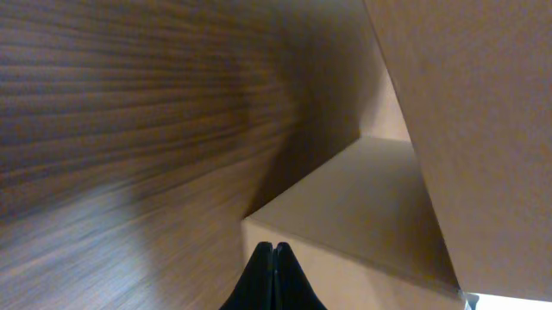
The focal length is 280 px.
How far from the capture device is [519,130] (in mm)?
72

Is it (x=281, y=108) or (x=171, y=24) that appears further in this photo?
(x=281, y=108)

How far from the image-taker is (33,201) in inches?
2.94

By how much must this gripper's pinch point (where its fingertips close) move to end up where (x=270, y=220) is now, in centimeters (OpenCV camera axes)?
(-0.3, 0.0, 5.3)

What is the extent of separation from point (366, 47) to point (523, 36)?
0.693 feet

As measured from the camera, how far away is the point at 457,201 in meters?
0.09

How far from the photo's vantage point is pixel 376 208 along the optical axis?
0.15 m

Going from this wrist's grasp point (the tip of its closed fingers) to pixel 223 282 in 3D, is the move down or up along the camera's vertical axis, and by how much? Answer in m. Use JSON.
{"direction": "down", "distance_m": 0.033}

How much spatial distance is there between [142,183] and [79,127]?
0.03m

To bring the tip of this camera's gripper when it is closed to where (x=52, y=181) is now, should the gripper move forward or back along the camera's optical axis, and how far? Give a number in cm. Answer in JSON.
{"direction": "back", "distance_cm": 1.8}

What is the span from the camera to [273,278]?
7.2cm

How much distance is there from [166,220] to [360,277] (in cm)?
8.4

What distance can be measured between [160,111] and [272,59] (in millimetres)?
72

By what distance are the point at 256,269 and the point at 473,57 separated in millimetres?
77

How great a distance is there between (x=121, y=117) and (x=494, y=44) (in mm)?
106

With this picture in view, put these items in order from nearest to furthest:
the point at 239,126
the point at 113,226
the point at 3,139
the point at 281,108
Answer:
the point at 3,139
the point at 113,226
the point at 239,126
the point at 281,108

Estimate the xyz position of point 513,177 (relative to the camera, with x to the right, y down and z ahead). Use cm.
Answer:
(6.7, 0.6, 7.8)

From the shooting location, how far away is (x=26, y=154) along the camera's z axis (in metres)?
0.07

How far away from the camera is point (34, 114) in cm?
7.2

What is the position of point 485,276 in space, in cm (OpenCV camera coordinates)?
(7.0, 4.1, 9.3)

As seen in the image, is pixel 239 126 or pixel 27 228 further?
pixel 239 126

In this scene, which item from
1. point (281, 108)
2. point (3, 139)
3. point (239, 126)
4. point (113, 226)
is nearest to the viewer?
point (3, 139)

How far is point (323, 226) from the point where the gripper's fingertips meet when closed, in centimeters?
4.8

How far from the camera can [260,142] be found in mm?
152

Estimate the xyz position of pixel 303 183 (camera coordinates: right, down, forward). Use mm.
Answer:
(18, 19, 191)

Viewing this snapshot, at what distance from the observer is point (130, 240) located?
100 mm

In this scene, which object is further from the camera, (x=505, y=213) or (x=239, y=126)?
(x=239, y=126)
